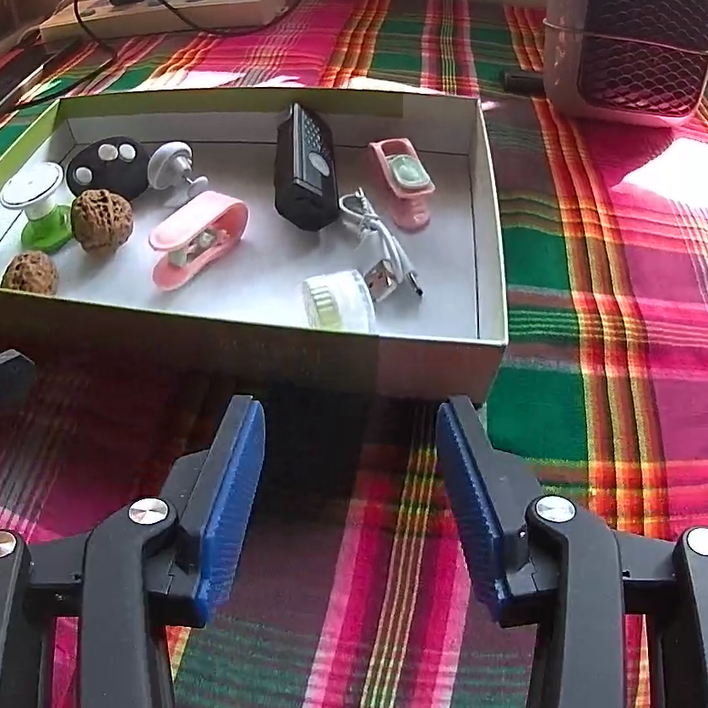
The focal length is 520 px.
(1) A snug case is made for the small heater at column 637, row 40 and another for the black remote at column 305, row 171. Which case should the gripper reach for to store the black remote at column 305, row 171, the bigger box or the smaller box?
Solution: the smaller box
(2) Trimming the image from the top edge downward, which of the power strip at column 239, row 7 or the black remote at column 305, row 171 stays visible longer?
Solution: the black remote
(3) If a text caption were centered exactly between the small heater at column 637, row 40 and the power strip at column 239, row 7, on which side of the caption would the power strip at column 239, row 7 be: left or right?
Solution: left
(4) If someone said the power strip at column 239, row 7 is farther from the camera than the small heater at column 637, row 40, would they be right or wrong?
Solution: right
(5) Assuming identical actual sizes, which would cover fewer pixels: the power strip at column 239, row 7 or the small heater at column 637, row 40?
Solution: the power strip
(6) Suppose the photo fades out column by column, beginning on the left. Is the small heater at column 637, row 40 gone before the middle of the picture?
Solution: no
